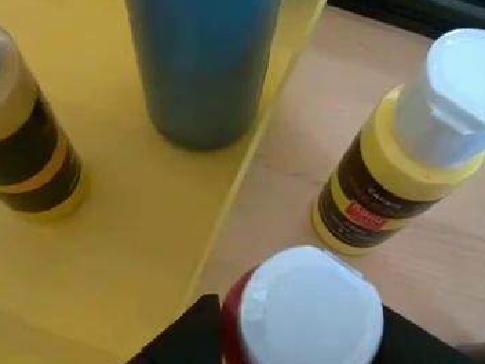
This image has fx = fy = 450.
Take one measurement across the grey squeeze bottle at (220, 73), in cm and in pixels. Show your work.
Physical size ≈ 4.6 cm
Edge pixels: (139, 73), (267, 73)
Size in pixels = 267 − 139 = 128 px
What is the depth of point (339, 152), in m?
0.20
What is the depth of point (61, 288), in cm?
17.6
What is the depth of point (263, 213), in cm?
19.3
